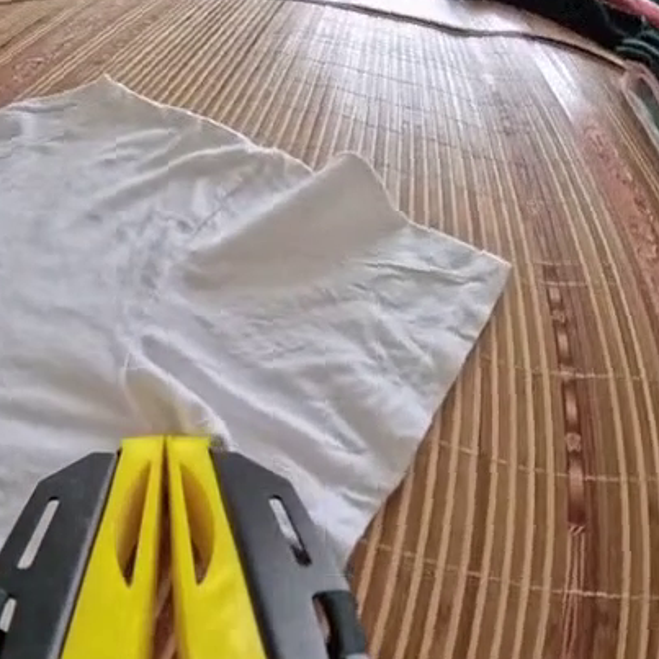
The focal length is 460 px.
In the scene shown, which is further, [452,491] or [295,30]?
[295,30]

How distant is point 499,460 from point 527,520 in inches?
1.34

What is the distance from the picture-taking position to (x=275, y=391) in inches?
9.24

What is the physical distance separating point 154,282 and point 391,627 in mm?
224

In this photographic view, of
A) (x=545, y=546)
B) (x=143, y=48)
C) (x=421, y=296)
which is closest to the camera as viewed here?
(x=545, y=546)

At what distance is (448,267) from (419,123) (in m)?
0.201

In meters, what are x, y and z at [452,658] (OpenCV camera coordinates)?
(0.064, 0.136, 0.171)

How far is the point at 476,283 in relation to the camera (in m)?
0.313

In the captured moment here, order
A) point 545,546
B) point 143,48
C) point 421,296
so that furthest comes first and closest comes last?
point 143,48 → point 421,296 → point 545,546

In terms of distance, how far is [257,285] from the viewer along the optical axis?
10.87 inches

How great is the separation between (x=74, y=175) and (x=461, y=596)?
0.379m

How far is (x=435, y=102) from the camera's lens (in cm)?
48.3

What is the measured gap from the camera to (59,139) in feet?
1.133

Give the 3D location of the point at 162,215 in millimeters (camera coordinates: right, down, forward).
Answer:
(-110, -82, 300)

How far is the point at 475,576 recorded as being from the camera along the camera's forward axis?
19.5 centimetres

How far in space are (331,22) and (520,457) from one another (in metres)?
0.640

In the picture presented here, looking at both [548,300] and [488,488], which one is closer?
[488,488]

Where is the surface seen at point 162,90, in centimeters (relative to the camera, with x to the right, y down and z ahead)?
(-15.1, -24.8, 41.9)

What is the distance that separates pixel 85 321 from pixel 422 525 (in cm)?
21.0

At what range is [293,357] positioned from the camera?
0.819 ft

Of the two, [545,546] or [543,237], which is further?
[543,237]

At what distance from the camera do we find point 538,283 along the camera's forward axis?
324 millimetres

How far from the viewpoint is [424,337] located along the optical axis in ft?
0.907
